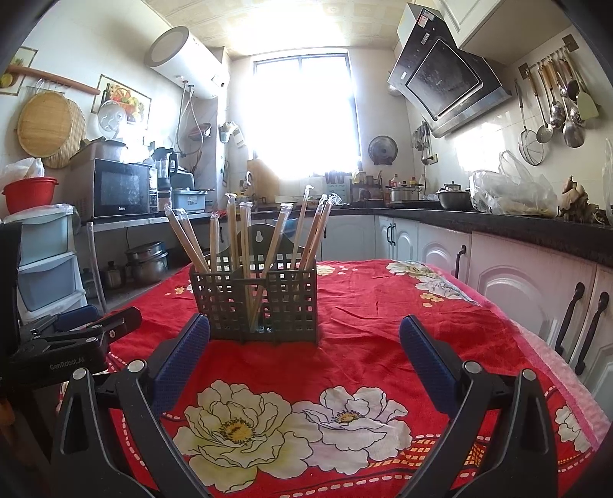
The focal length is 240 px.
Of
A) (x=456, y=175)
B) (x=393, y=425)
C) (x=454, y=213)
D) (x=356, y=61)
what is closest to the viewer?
(x=393, y=425)

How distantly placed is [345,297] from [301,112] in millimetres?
2365

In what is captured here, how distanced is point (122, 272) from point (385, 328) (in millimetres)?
1321

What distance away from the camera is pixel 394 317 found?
331 millimetres

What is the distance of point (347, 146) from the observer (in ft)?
7.260

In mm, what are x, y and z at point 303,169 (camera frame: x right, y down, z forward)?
(-17, -823, 2274)

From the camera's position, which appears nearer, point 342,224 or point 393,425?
point 393,425

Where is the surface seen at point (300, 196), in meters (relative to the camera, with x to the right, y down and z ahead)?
(-0.042, -0.535, 2.236)

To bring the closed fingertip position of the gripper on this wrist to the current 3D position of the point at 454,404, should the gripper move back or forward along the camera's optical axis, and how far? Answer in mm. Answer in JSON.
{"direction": "back", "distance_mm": 77}

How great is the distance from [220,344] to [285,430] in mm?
175

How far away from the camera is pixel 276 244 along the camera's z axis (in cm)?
34.5

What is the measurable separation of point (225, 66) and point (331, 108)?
1.304 m

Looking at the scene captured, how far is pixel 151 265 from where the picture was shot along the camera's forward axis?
105.8 cm

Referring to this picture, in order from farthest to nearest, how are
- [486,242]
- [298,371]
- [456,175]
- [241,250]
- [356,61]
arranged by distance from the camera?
[356,61] → [456,175] → [486,242] → [241,250] → [298,371]

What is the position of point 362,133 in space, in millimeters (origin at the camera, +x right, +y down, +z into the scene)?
(574, -1180, 2100)

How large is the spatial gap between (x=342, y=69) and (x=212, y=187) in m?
1.969

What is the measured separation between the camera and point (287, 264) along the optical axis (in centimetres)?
36.1

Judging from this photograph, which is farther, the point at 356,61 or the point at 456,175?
the point at 356,61

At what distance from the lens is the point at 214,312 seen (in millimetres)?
311

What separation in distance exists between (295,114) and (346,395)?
258.5cm

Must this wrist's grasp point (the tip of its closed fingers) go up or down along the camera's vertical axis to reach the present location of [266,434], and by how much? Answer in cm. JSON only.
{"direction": "down", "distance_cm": 12.0}

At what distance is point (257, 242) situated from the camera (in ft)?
1.177

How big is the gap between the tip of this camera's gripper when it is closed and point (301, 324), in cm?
18.7

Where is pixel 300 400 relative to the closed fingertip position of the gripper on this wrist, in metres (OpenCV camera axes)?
(-0.005, 0.110, 0.069)

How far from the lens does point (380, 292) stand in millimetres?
452

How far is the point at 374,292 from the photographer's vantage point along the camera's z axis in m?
0.452
